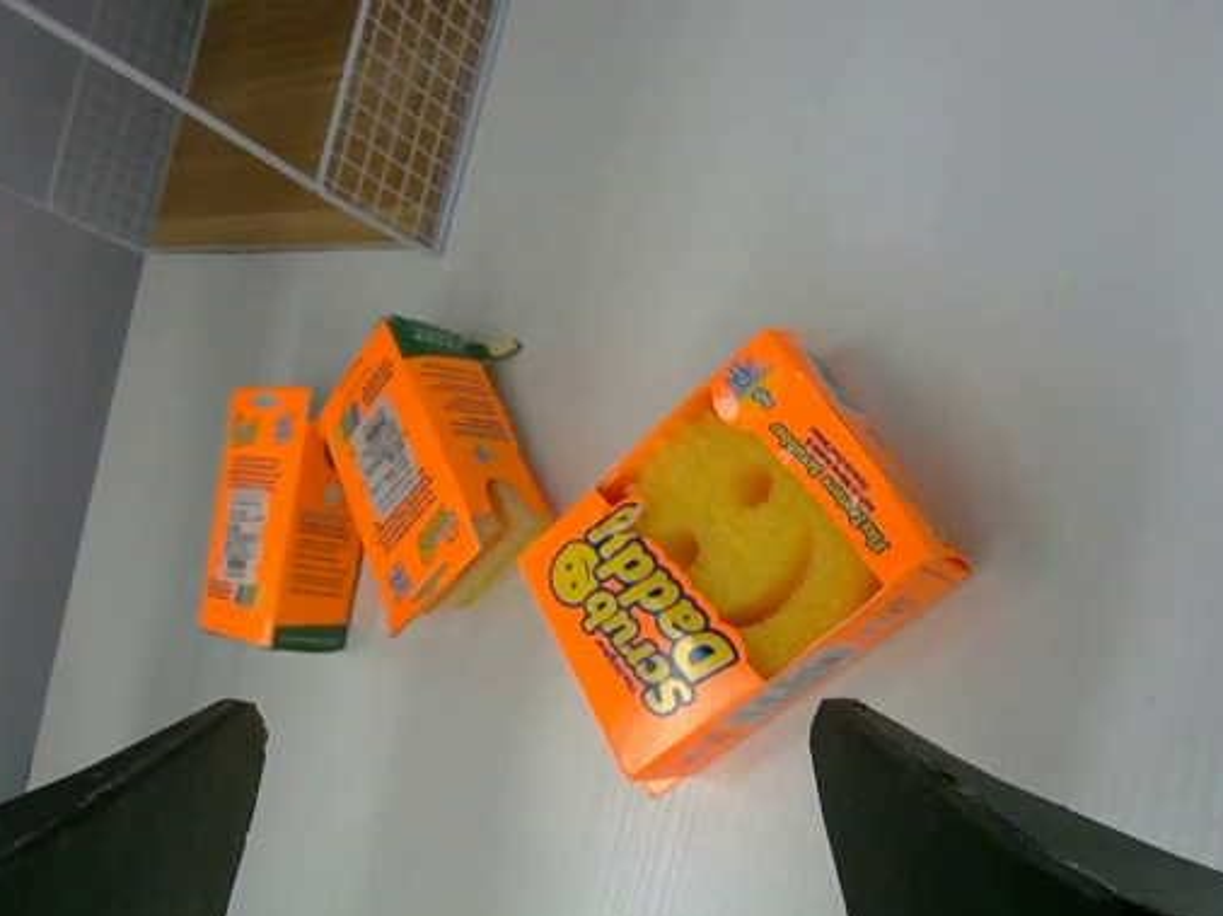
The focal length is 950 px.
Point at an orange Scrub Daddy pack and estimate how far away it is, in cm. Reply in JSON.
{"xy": [757, 545], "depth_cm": 32.3}
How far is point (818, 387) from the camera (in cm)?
31.1
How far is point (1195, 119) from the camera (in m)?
0.291
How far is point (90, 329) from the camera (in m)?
0.748
